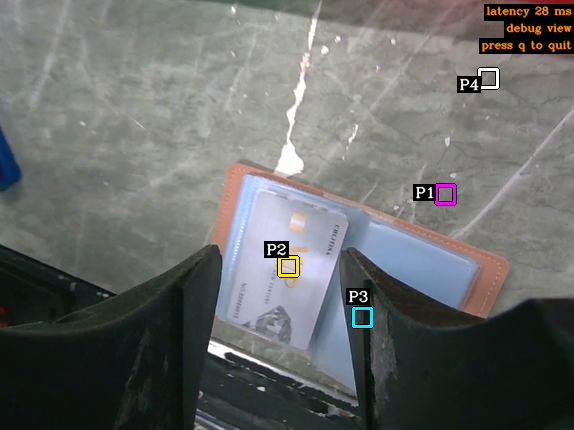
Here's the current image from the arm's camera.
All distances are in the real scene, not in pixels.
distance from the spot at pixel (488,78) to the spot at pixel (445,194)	6.0 cm
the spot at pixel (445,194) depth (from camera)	18.5 cm
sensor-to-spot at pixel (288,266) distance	20.4 cm
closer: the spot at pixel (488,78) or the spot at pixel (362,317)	the spot at pixel (362,317)
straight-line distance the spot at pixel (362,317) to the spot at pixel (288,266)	10.5 cm
